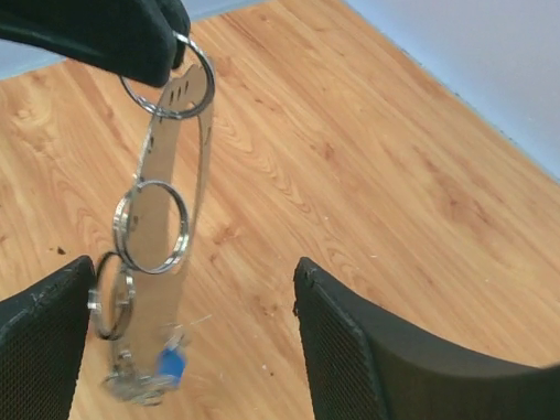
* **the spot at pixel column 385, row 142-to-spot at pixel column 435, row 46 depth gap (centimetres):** 10.5
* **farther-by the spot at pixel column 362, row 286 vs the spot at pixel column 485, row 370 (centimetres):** 43.7
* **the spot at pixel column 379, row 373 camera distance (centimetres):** 7.7
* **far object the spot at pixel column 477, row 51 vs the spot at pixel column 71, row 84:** spot at pixel column 477, row 51
